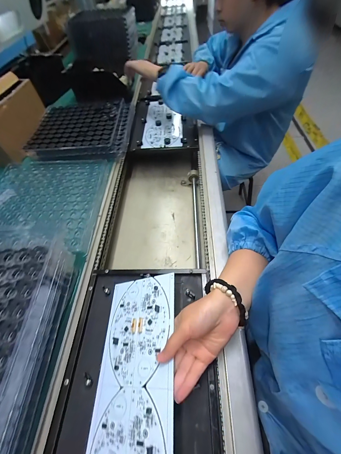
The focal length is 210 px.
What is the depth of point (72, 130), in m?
0.64
